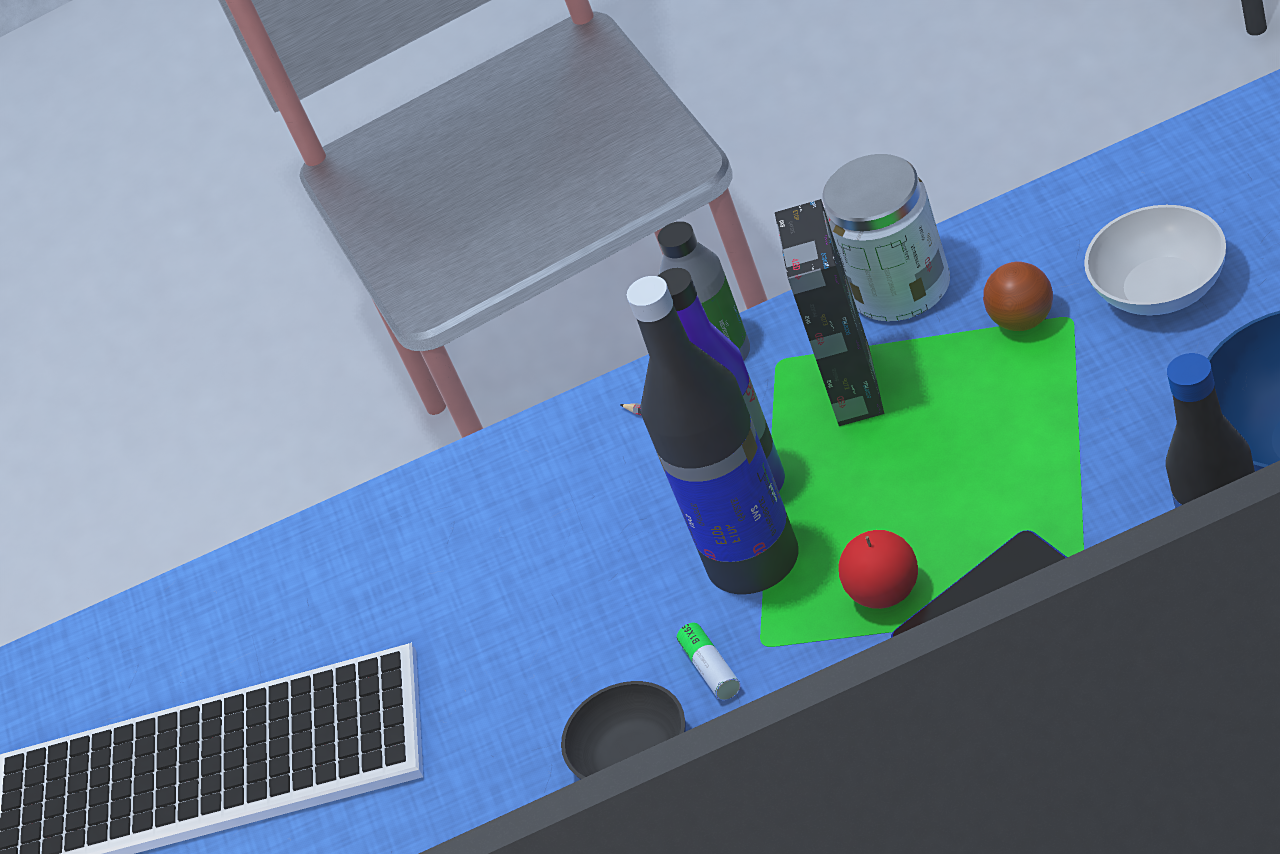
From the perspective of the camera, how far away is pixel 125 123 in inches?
178.79

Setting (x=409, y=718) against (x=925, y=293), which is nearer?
(x=409, y=718)

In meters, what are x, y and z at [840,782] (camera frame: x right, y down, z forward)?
(0.110, 0.195, 1.574)

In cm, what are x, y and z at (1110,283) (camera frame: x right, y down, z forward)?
(38.5, -11.7, 235.2)

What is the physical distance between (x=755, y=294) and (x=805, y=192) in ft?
1.780

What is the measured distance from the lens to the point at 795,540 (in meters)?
2.259

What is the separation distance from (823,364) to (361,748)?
18.67 inches

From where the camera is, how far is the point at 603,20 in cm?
359.4

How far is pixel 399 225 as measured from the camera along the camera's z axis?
3433 millimetres

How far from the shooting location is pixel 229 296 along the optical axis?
13.694 ft

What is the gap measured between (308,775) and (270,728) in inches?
2.57

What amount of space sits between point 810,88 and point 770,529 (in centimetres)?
199.5

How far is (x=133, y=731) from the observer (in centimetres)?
231.7

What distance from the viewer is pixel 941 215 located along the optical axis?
3.862 m

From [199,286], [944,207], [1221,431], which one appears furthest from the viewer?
[199,286]

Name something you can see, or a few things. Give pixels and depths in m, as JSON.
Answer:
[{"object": "jar", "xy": [886, 237], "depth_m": 2.334}, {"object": "battery", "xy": [708, 661], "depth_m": 2.187}]

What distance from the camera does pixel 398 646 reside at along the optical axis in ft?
7.541
